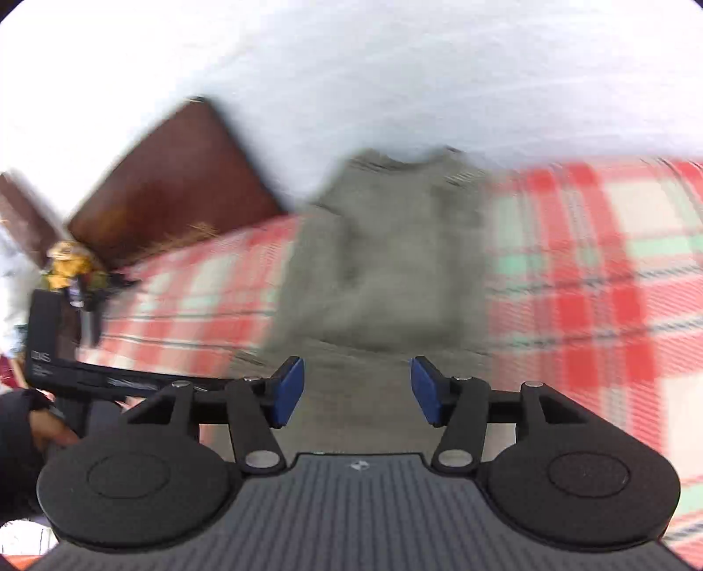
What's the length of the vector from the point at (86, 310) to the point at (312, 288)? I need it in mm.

620 millimetres

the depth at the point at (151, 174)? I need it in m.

0.488 metres

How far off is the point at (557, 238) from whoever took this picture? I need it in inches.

10.5 inches

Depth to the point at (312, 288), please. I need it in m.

0.358 metres

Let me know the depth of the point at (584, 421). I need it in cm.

6.3 centimetres

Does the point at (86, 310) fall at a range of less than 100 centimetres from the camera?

yes

